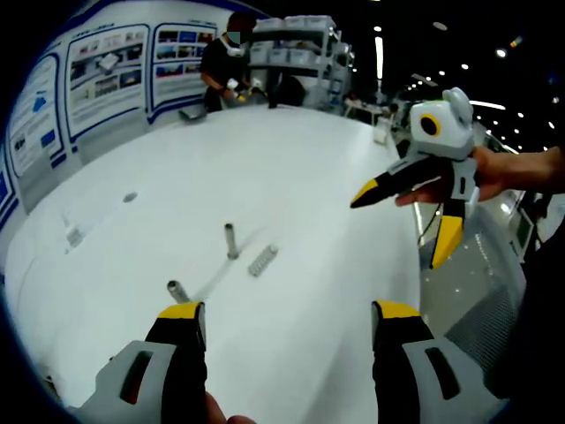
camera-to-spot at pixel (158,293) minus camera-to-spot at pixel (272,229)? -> Approx. -11.5 cm.
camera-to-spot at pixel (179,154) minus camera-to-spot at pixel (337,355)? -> Approx. 34.3 cm.
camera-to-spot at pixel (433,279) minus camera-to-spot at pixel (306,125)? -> Approx. -65.5 cm.
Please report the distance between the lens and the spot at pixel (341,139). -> Approx. 78.8 cm.
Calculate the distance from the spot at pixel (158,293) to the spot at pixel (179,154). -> Approx. 46.6 cm.
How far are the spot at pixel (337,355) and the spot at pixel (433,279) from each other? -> Approx. 22.5 cm.
